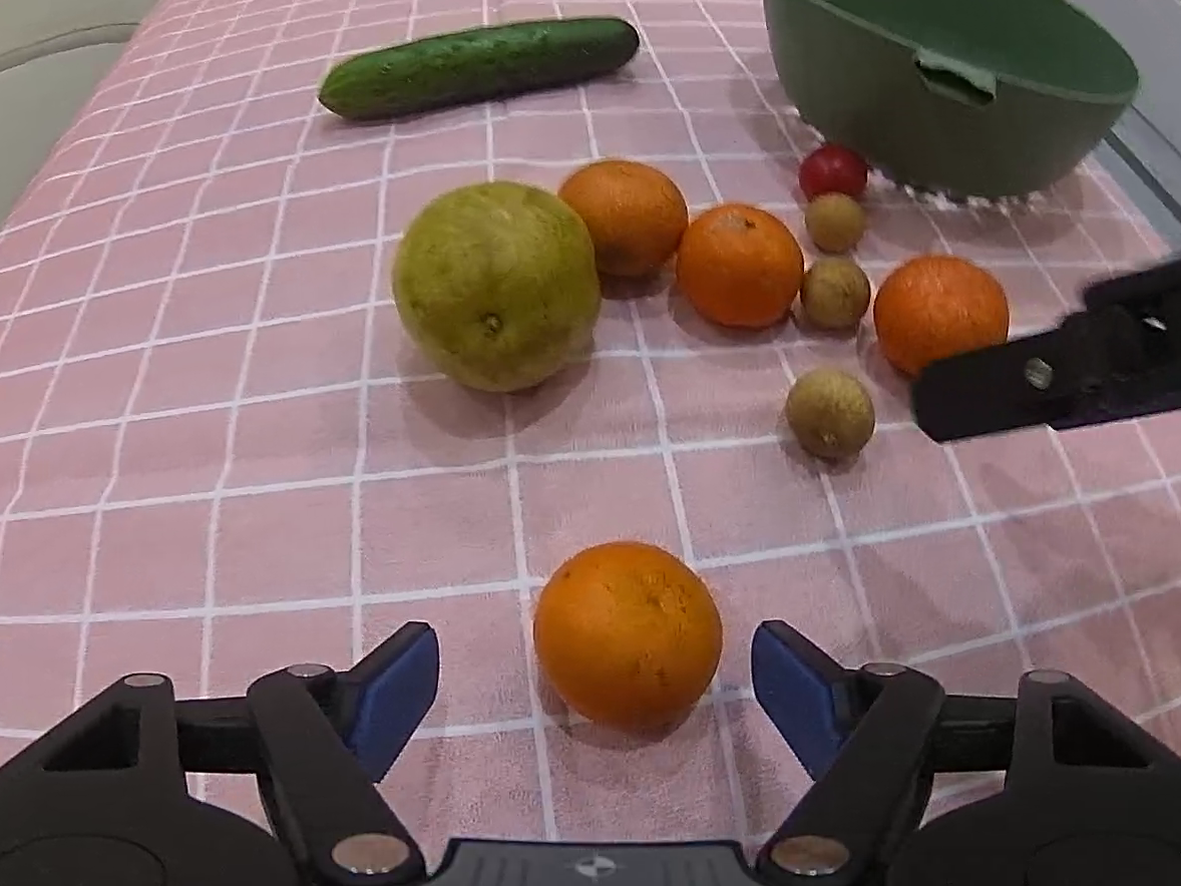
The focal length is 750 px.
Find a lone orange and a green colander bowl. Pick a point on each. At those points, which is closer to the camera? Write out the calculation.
Lone orange: at (628, 634), depth ≈ 16.5 cm
Green colander bowl: at (891, 81), depth ≈ 24.9 cm
Comparison: 16.5 < 24.9
Answer: lone orange
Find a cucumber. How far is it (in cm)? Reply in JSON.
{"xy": [480, 66], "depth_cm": 32.2}
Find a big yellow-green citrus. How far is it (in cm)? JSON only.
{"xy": [497, 287], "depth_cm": 19.5}
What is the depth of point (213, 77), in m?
0.384
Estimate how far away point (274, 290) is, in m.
0.269
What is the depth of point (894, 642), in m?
0.195
